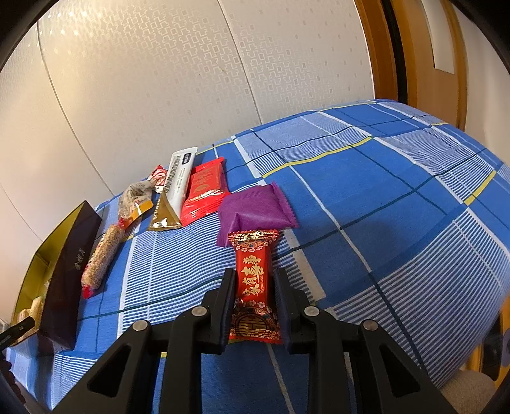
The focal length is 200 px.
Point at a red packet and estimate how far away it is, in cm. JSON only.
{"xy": [254, 317], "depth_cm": 10.0}
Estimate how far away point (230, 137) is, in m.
0.349
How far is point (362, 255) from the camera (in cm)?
11.8
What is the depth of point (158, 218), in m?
0.203
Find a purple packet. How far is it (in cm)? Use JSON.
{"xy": [261, 207], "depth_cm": 14.6}
